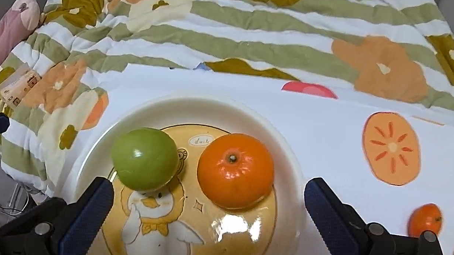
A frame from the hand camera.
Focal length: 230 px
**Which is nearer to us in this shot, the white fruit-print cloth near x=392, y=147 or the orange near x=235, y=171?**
The orange

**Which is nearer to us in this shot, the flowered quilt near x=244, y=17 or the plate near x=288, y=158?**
The plate

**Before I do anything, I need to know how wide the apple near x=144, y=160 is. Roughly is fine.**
55 mm

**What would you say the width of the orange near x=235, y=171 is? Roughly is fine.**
56 mm

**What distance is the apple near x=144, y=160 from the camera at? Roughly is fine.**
166 mm

